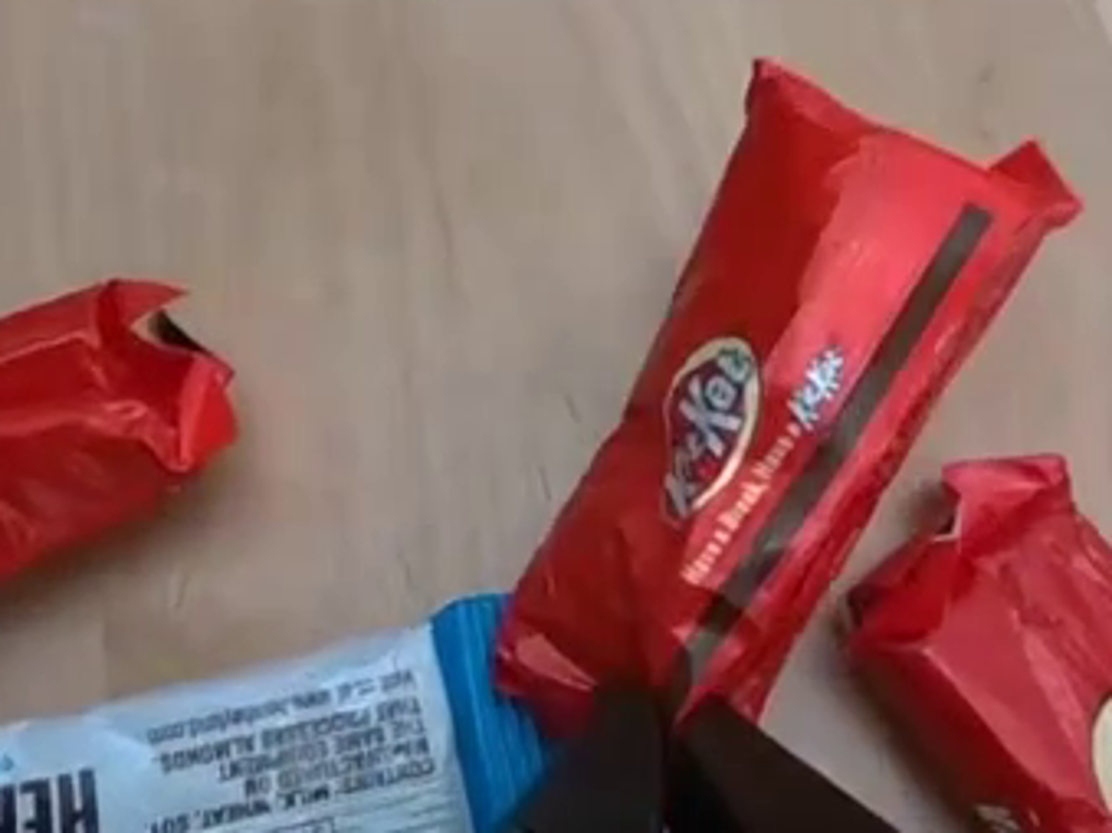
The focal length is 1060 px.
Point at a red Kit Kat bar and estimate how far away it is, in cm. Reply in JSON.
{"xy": [870, 234], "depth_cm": 10.0}
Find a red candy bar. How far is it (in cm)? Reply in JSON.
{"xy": [1074, 716], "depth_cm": 10.6}
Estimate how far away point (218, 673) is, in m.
0.117
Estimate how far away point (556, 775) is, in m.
0.082
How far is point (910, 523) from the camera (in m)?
0.124
